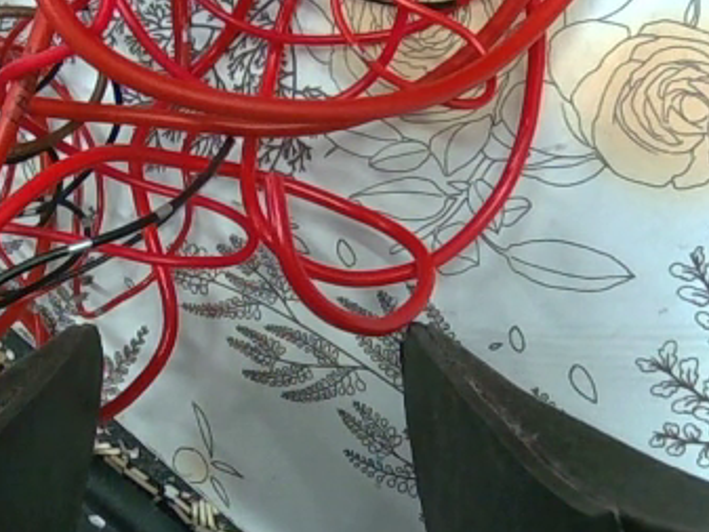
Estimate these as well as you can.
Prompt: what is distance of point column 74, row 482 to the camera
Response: 0.124 m

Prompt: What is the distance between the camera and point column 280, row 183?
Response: 0.136 m

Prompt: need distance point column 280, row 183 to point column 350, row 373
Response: 0.044 m

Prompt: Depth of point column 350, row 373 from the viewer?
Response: 0.161 m

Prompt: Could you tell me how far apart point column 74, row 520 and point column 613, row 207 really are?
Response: 0.101 m

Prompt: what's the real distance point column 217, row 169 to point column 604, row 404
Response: 0.078 m

